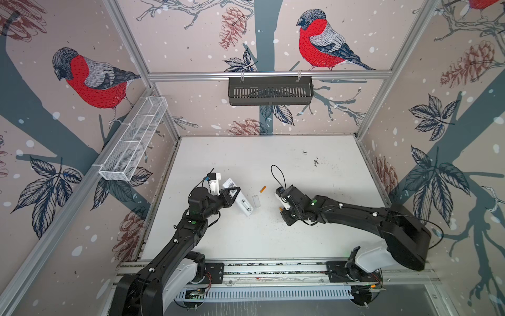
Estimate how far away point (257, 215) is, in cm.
91.2
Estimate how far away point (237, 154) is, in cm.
116.2
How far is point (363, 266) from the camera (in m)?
0.61
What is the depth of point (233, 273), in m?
0.76
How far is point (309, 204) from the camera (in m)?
0.64
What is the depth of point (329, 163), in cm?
110.1
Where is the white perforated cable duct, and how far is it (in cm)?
(268, 292), 71.2 cm
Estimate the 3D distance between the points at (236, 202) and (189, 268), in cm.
28.6
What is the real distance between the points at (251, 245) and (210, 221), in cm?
23.5
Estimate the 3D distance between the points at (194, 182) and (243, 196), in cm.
27.0
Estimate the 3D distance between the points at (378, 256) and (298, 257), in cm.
34.7
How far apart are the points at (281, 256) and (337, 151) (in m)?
0.69
